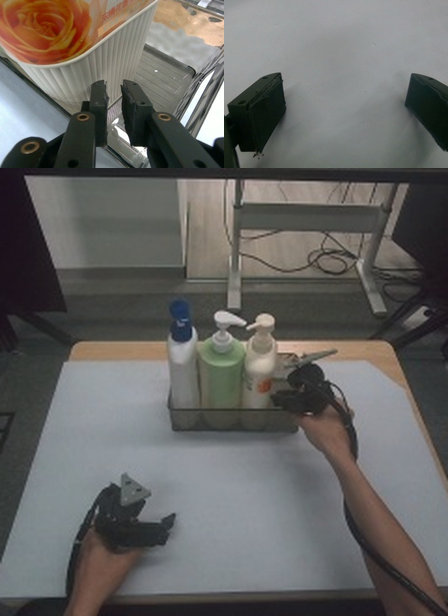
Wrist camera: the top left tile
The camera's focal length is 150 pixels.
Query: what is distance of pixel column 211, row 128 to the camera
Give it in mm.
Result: It's 173 mm away.
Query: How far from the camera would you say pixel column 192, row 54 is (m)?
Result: It's 0.192 m away.
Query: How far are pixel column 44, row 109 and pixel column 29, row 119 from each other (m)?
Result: About 0.019 m, straight-line.
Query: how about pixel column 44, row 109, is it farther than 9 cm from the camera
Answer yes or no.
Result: yes
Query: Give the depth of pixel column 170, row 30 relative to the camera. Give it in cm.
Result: 18.5 cm, roughly.
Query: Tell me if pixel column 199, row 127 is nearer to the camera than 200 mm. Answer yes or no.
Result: yes
